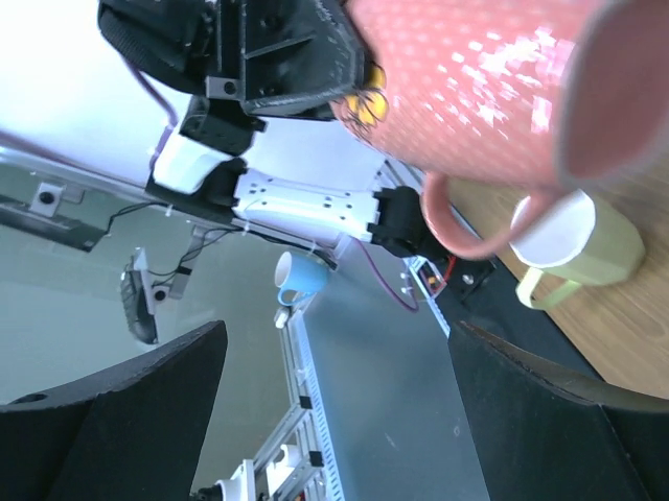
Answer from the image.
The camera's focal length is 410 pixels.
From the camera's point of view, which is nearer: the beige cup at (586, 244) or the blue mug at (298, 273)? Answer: The nearer one is the beige cup.
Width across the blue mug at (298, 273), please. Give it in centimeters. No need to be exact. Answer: It's about 11 cm across.
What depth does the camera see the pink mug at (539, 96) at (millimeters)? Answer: Estimated at 86 mm.
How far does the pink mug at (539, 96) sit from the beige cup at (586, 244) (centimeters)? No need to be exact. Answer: Around 29 cm.
